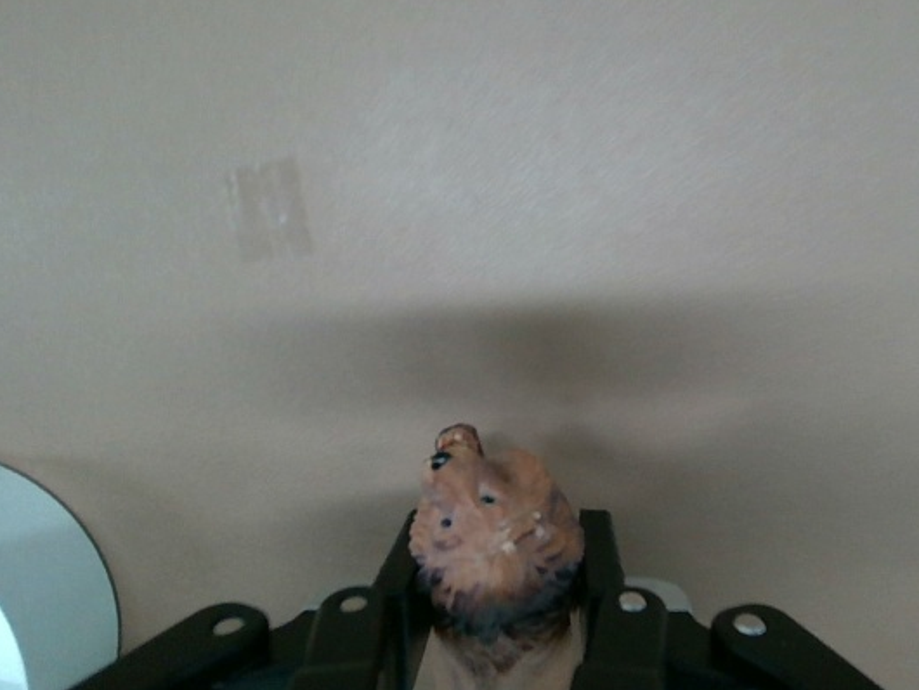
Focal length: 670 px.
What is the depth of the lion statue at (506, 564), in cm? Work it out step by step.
True span ≈ 3.1 cm
Opposite edges: (417, 564), (581, 564)
Span in pixels = 581 - 417 = 164 px
Distance from the camera = focal length × true span / span in pixels = 670 × 3.1 / 164 = 12.7 cm
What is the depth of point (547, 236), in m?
0.20
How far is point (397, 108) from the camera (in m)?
0.20
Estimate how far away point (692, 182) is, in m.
0.20
